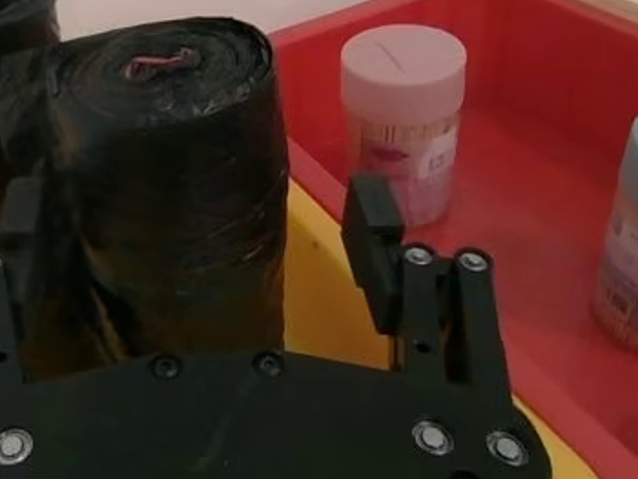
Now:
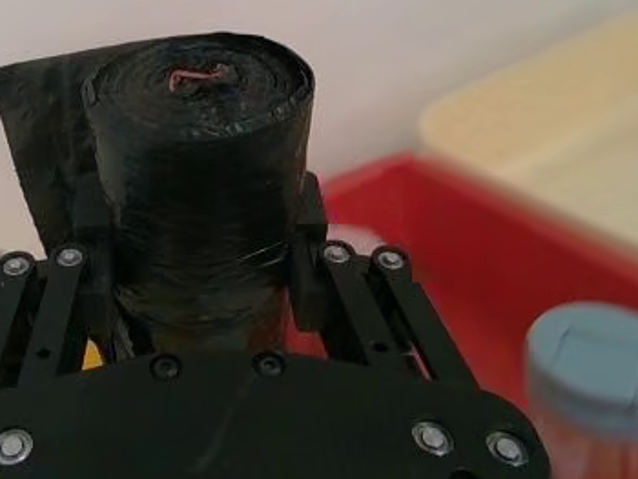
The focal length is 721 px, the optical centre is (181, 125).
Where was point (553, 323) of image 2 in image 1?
out of view
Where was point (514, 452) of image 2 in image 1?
on the gripper
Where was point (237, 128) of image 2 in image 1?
moved
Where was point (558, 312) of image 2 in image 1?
out of view
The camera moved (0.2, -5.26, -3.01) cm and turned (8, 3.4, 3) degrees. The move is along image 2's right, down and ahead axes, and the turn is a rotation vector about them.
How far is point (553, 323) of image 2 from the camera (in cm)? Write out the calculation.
In image 1: out of view, so can't triangulate
Depth by eye ≈ 26.3 cm
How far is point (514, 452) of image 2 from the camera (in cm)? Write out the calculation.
In image 1: it moves with the camera, so can't triangulate
Depth by eye ≈ 10.0 cm
